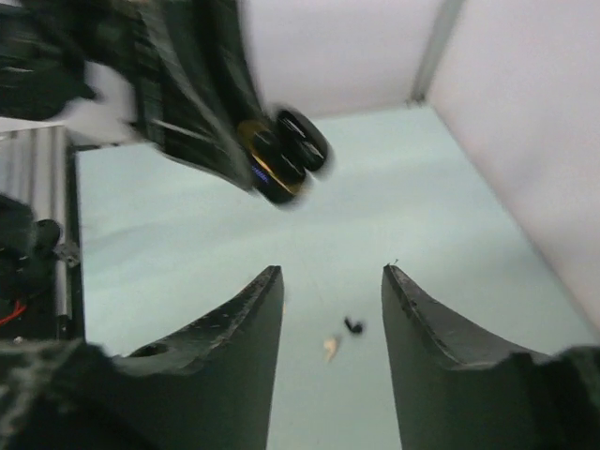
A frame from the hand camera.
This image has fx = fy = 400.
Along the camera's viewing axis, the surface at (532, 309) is 24 inches out.
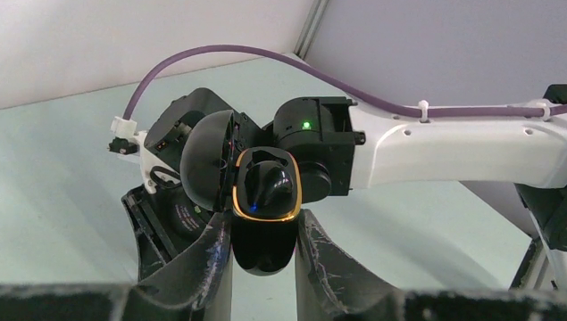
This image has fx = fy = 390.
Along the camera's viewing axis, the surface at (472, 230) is 29 inches out.
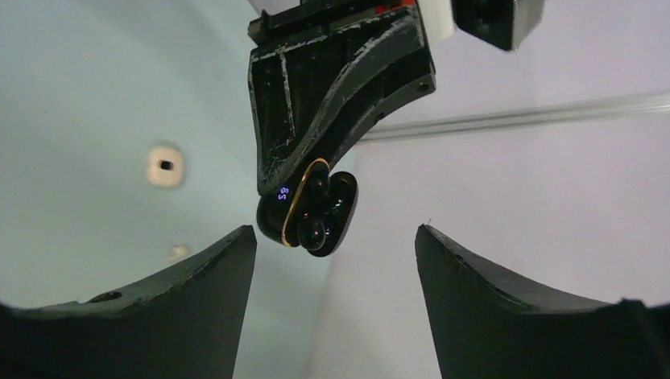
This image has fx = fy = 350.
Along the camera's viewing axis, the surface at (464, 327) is 4 inches out.
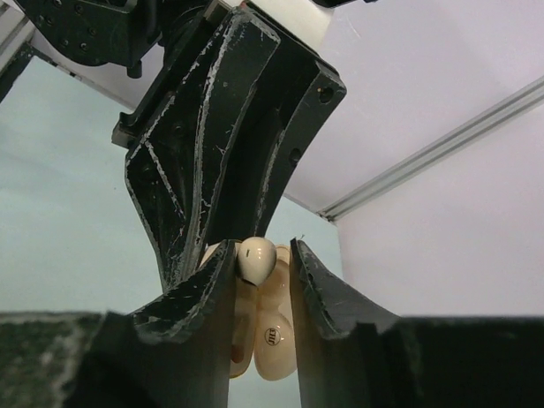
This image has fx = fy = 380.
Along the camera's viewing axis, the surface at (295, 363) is 6 inches out.
